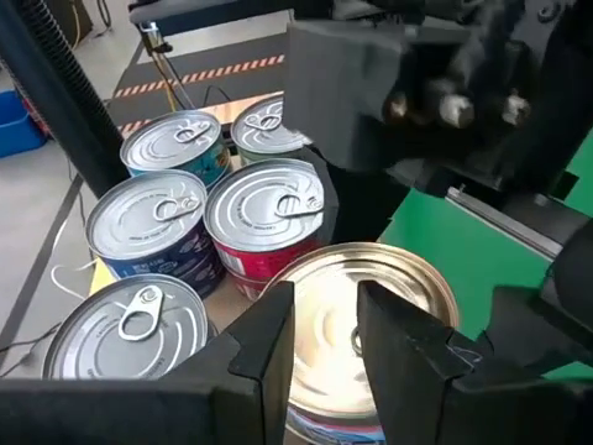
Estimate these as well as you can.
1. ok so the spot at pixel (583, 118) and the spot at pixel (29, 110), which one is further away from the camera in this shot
spot at pixel (29, 110)
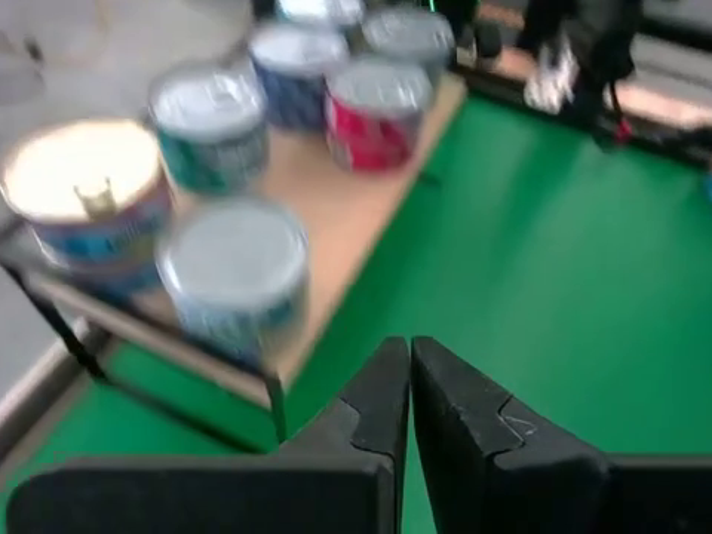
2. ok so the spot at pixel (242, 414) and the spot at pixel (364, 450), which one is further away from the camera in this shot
spot at pixel (242, 414)
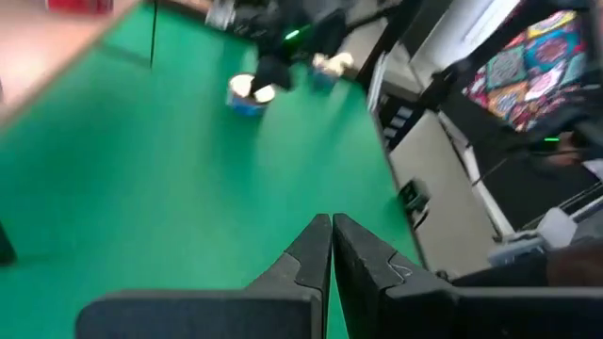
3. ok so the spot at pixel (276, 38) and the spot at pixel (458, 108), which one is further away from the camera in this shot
spot at pixel (458, 108)
